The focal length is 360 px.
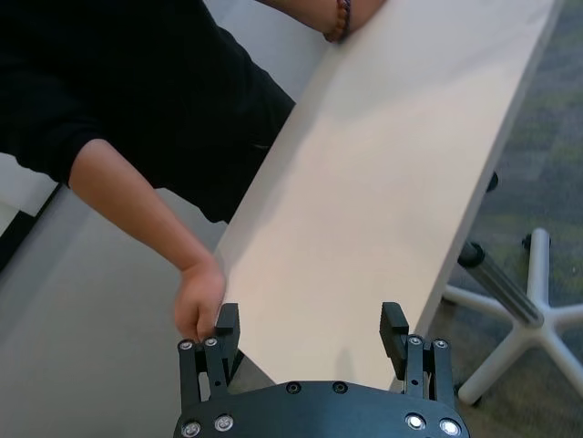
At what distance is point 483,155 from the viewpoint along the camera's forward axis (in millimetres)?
293

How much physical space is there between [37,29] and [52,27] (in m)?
0.018

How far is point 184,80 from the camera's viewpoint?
604mm

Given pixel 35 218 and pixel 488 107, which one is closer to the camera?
pixel 488 107

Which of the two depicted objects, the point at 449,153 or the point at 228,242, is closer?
the point at 449,153

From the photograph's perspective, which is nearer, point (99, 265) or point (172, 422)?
point (99, 265)

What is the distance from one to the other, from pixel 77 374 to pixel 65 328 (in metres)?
0.182

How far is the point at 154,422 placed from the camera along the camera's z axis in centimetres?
146.3

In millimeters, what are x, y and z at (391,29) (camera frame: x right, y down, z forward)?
(152, -281, 517)

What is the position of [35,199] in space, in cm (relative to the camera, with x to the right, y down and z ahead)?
(-81.2, -7.5, 113.9)

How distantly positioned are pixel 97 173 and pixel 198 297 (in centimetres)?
20.8

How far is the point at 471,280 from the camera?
1062 mm

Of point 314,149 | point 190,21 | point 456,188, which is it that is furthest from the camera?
point 190,21

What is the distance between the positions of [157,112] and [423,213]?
486 millimetres

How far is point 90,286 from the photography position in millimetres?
1263

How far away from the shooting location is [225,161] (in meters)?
0.737

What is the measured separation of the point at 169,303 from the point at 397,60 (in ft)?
4.172

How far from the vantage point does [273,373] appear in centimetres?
34.5

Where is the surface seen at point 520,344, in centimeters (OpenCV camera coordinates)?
(53.3, 27.8, 80.8)

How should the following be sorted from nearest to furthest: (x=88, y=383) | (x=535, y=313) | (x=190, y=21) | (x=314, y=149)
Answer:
(x=314, y=149), (x=190, y=21), (x=535, y=313), (x=88, y=383)

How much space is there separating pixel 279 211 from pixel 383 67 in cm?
24.0

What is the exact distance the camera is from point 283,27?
1550 mm

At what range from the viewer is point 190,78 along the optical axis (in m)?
0.607
